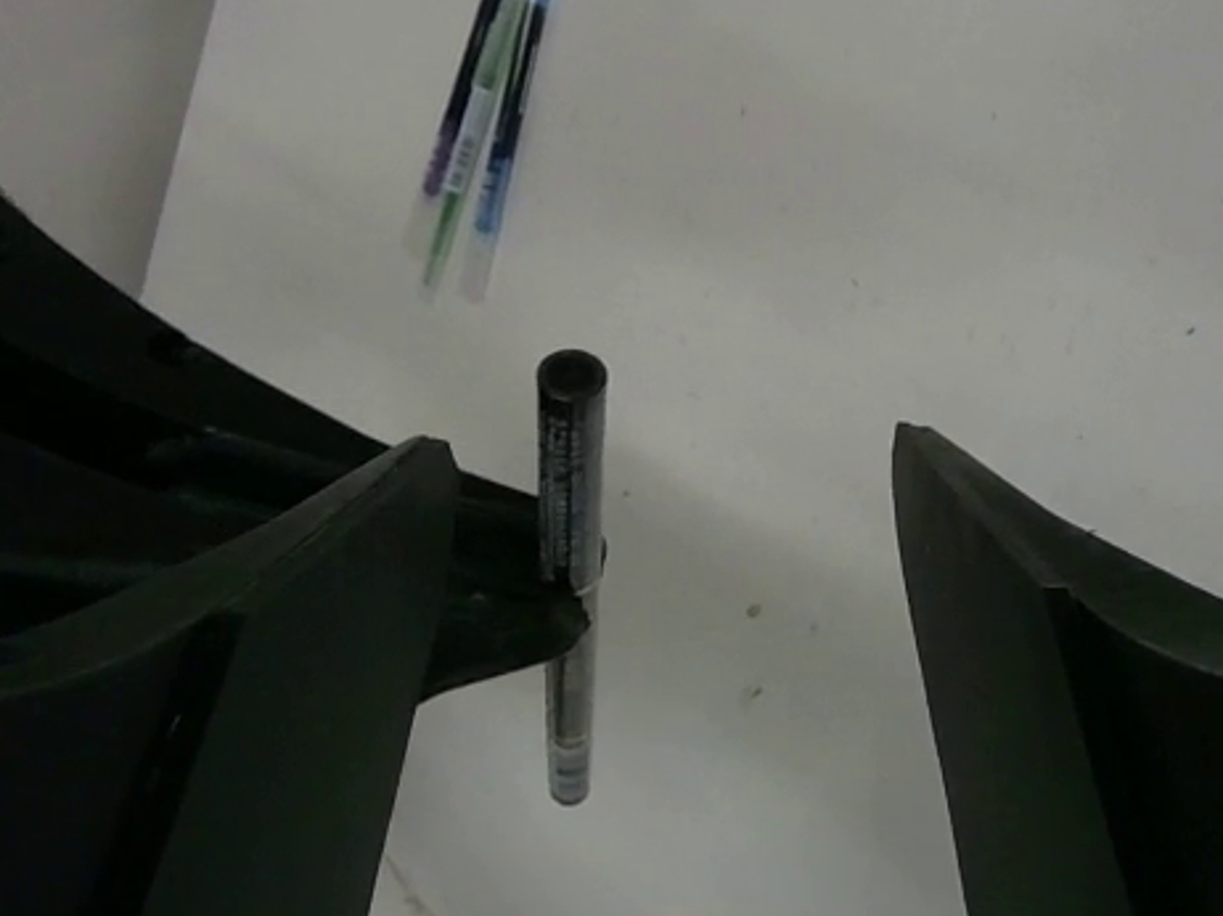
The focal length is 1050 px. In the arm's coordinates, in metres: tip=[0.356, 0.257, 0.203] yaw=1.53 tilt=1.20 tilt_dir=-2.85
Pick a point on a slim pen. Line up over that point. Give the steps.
Slim pen: pixel (573, 377)
Where the gripper would land: (672, 455)
Offset right in the image: about -0.002 m
Offset up in the image: about 0.010 m
Image right, in the arm's axes = (cos(yaw), sin(yaw)) = (cos(1.53), sin(1.53)) = (0.041, 0.999)
Image up, in the arm's axes = (-sin(yaw), cos(yaw)) = (-0.999, 0.041)
Move = offset right * image right + offset up * image up = -0.002 * (0.041, 0.999) + 0.010 * (-0.999, 0.041) = (-0.010, -0.002) m
New position = tip + move = (0.356, 0.257) + (-0.010, -0.002) = (0.346, 0.255) m
Length of the move = sqrt((-0.010)^2 + (-0.002)^2) = 0.010 m
Lined up before the move (within 0.02 m)? 0.010 < 0.02, so yes
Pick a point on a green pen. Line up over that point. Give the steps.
Green pen: pixel (496, 62)
Where the gripper would land: (672, 455)
Offset right in the image: about -0.244 m
Offset up in the image: about 0.194 m
Image right, in the arm's axes = (cos(yaw), sin(yaw)) = (cos(1.53), sin(1.53)) = (0.041, 0.999)
Image up, in the arm's axes = (-sin(yaw), cos(yaw)) = (-0.999, 0.041)
Move = offset right * image right + offset up * image up = -0.244 * (0.041, 0.999) + 0.194 * (-0.999, 0.041) = (-0.204, -0.236) m
New position = tip + move = (0.356, 0.257) + (-0.204, -0.236) = (0.152, 0.021) m
Length of the move = sqrt((-0.204)^2 + (-0.236)^2) = 0.312 m
Lined up before the move (within 0.02 m)? 0.312 >= 0.02, so no
